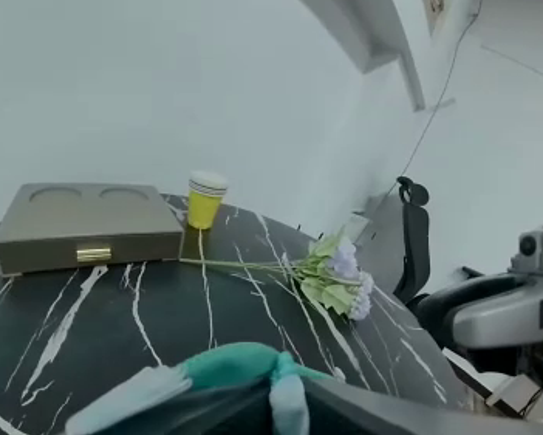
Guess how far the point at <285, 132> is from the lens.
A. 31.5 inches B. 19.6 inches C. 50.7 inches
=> A.
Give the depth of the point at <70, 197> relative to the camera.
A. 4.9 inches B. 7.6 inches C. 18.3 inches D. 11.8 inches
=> D.
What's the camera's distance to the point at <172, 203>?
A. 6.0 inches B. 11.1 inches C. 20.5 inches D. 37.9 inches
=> C.
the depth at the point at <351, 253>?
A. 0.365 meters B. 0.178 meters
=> A.
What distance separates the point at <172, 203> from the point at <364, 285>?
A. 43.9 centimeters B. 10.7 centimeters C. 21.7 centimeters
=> A.
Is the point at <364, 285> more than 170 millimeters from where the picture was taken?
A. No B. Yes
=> B.
